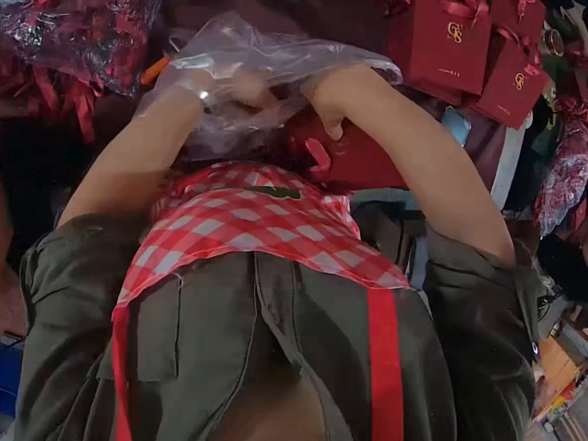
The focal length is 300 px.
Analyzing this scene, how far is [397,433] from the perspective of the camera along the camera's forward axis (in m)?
0.129

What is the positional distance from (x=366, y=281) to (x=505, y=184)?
0.659m

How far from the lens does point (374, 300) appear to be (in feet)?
0.578

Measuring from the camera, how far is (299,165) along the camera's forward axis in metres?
0.454

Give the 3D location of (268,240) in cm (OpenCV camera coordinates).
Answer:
(-1.5, 1.2, 17.3)

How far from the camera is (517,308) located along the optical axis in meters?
0.174

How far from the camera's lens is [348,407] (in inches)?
5.46

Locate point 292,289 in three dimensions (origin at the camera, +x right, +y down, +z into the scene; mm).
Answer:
(-1, 42, 181)

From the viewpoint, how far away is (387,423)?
13.3 centimetres

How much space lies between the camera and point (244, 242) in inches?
6.51

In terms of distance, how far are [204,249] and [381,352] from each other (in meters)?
0.118

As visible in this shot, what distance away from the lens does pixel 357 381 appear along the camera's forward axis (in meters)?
0.148

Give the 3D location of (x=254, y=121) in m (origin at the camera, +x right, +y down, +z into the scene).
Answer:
(-0.045, -0.119, 0.345)

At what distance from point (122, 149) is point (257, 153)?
220mm

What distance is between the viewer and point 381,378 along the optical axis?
0.149 m

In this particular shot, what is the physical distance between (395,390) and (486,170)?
0.598m
